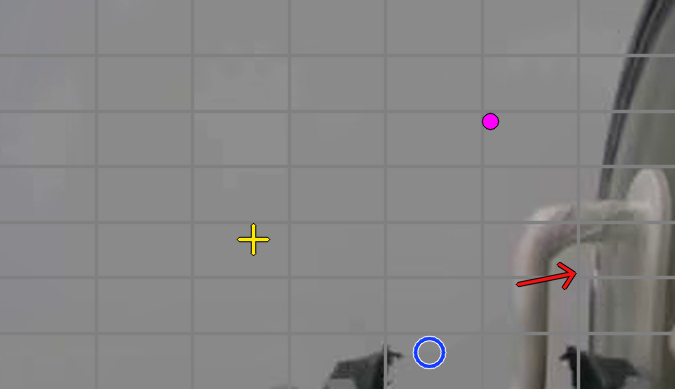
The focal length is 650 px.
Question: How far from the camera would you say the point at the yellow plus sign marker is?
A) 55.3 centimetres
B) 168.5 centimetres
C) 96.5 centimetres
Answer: A

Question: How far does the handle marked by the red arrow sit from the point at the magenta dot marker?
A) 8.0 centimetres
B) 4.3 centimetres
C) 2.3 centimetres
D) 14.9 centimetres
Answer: D

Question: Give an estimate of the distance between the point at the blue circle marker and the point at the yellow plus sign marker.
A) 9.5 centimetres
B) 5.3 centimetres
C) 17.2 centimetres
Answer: C

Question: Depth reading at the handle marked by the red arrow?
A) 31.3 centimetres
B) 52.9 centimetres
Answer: B

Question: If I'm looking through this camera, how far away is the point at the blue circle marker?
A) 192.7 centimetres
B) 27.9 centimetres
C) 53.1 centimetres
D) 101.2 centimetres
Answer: C

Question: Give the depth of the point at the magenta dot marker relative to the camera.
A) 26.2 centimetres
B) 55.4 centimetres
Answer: B

